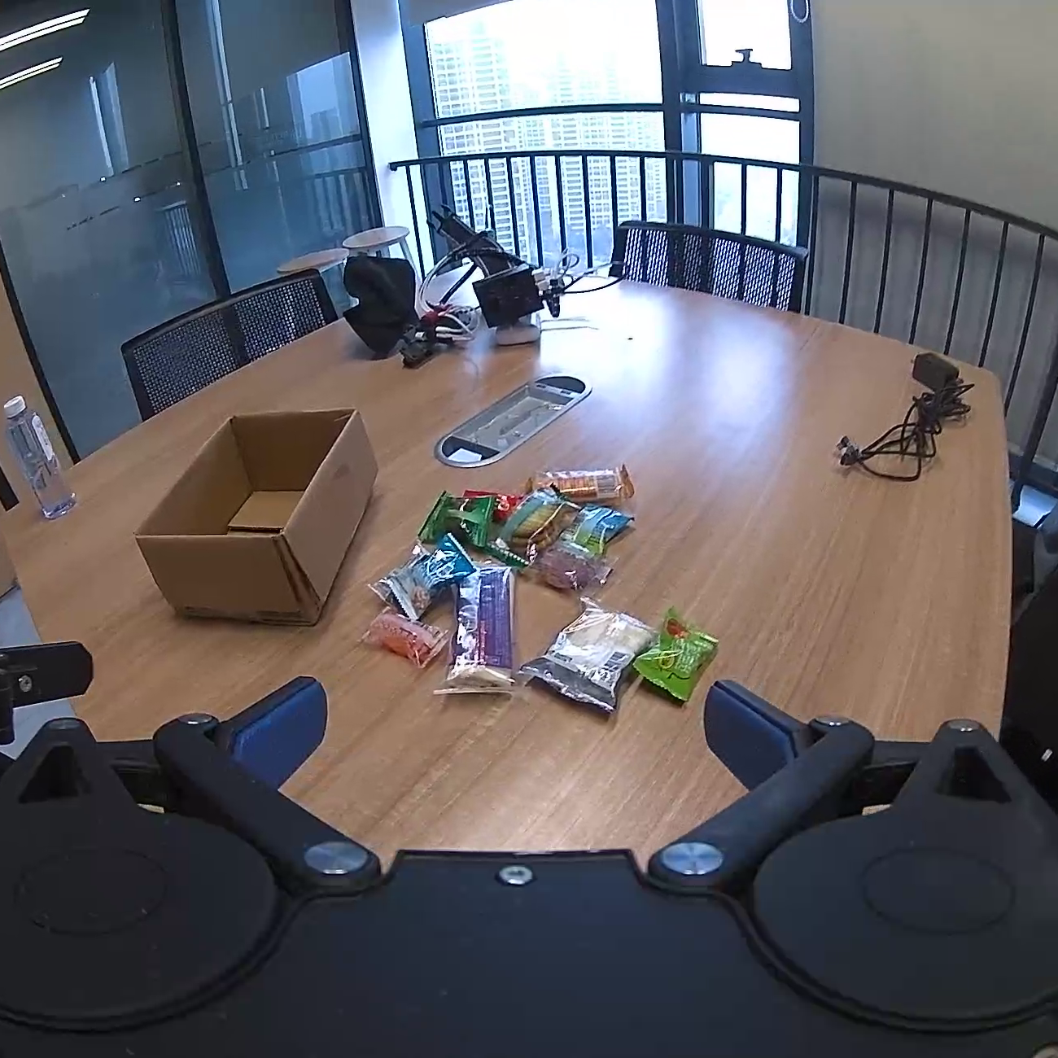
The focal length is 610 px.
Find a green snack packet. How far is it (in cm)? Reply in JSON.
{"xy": [682, 652], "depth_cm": 41.2}
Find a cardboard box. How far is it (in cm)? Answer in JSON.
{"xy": [234, 567], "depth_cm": 44.7}
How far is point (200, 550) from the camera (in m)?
0.440
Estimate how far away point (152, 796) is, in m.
0.076
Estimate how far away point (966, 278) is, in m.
1.245
